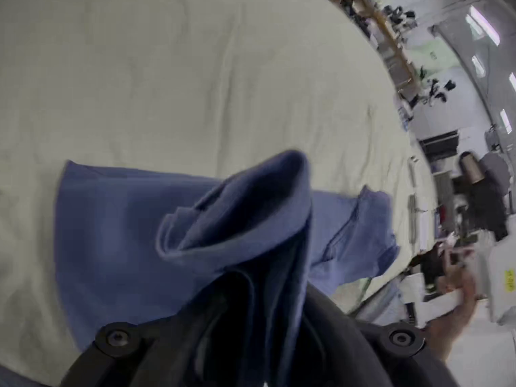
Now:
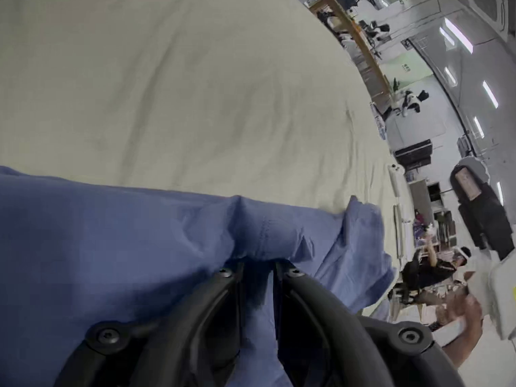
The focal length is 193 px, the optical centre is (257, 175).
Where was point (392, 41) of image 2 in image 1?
[418, 28]
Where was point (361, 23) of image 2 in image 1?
[386, 9]
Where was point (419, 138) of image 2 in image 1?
[446, 129]
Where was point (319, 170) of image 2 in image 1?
[342, 163]
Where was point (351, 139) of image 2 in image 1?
[371, 135]
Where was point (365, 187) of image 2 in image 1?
[381, 178]
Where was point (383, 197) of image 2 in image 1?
[398, 187]
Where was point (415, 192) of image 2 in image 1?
[440, 183]
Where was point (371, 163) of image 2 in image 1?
[389, 155]
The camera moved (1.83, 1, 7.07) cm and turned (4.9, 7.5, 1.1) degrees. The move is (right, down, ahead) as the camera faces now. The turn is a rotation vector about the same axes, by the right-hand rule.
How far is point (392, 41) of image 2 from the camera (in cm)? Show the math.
In image 1: (418, 28)
Lens distortion: too large to triangulate
Estimated depth ≈ 429.0 cm
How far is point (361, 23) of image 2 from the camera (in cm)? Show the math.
In image 1: (386, 9)
Lens distortion: too large to triangulate
Estimated depth ≈ 350.8 cm
